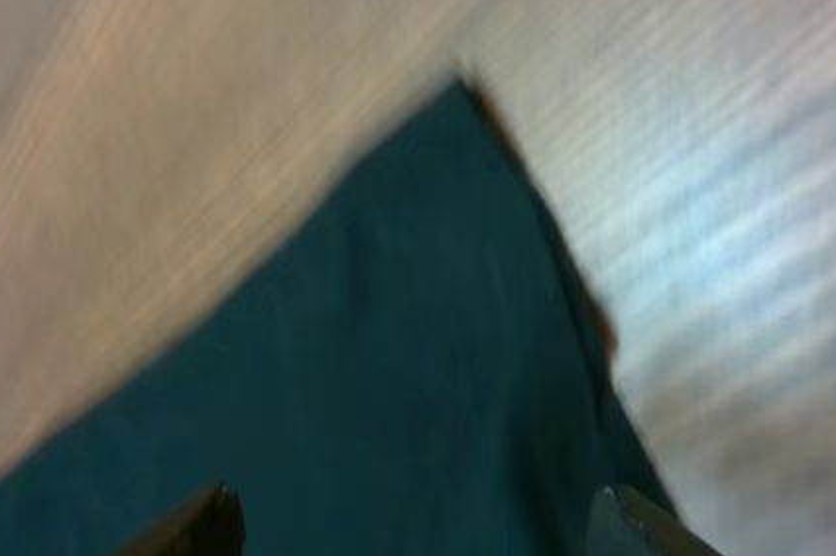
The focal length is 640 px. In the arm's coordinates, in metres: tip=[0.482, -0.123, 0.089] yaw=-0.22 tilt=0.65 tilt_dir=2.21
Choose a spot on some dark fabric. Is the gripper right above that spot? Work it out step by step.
Dark fabric: at (386, 395)
Where the gripper would land: (585, 404)
Error right in the picture: about -0.067 m
Error up in the picture: about -0.005 m
Picture right, in the arm's axes = (cos(yaw), sin(yaw)) = (cos(-0.22), sin(-0.22)) = (0.976, -0.218)
Picture up, in the arm's axes = (-sin(yaw), cos(yaw)) = (0.218, 0.976)
Move = error right * picture right + error up * picture up = -0.067 * (0.976, -0.218) + (-0.005) * (0.218, 0.976) = (-0.066, 0.010) m
Goal = tip + move = (0.482, -0.123) + (-0.066, 0.010) = (0.416, -0.113) m
Distance to move = sqrt((-0.066)^2 + 0.010^2) = 0.067 m
Lined up (within 0.02 m)? 0.067 >= 0.02, so no
